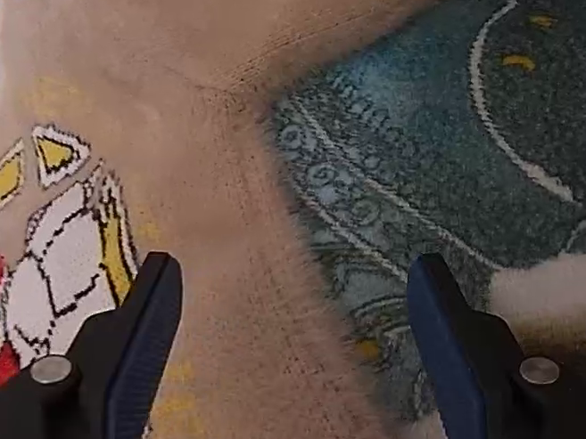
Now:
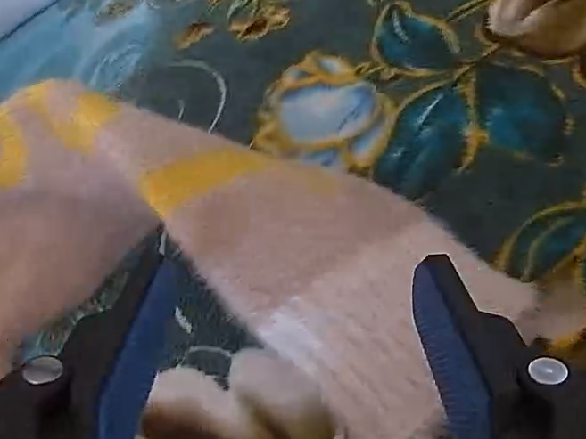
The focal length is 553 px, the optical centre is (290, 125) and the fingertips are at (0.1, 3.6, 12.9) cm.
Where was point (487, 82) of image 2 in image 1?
out of view
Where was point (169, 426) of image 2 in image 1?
[569, 351]
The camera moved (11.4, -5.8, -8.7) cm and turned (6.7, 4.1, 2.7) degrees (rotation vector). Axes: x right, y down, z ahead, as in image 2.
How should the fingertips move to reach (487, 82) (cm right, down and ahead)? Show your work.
Same point in image 1: out of view, so can't triangulate
Depth by eye ≈ 23.3 cm
Right of the camera ≈ 8.7 cm
Down from the camera ≈ -1.9 cm
From the fingertips = (right, down, depth) - fingertips = (8.7, -1.9, 23.3) - (0.1, 3.6, 12.9) = (8.6, -5.5, 10.4) cm
Between the fingers? no
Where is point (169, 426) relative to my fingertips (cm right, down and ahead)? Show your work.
Same point in image 1: (569, 351)
Lens distortion: too large to triangulate
Depth by eye ≈ 20.2 cm
Right of the camera ≈ -5.1 cm
Down from the camera ≈ 12.6 cm
From the fingertips = (right, down, depth) - fingertips = (-5.1, 12.6, 20.2) - (0.1, 3.6, 12.9) = (-5.2, 9.0, 7.3) cm
Between the fingers? no
